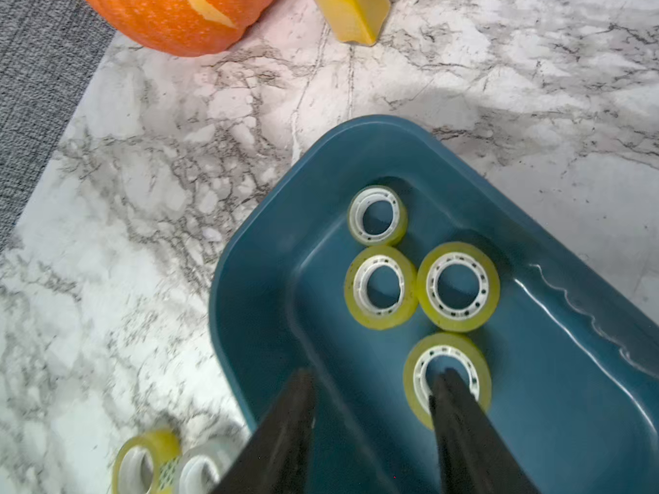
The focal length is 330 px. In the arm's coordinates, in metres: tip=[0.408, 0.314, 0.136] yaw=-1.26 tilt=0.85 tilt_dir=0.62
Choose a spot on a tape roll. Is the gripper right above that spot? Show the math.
Tape roll: pixel (147, 458)
Where the gripper would land: (437, 363)
Error right in the picture ≈ -0.237 m
Error up in the picture ≈ -0.075 m
Picture right, in the arm's axes = (cos(yaw), sin(yaw)) = (cos(-1.26), sin(-1.26)) = (0.306, -0.952)
Picture up, in the arm's axes = (-sin(yaw), cos(yaw)) = (0.952, 0.306)
Move = error right × picture right + error up × picture up = -0.237 × (0.306, -0.952) + (-0.075) × (0.952, 0.306) = (-0.144, 0.203) m
Goal = tip + move = (0.408, 0.314) + (-0.144, 0.203) = (0.264, 0.517) m
Length of the move = √((-0.144)² + 0.203²) = 0.249 m
Lined up (within 0.02 m)? 0.249 ≥ 0.02, so no
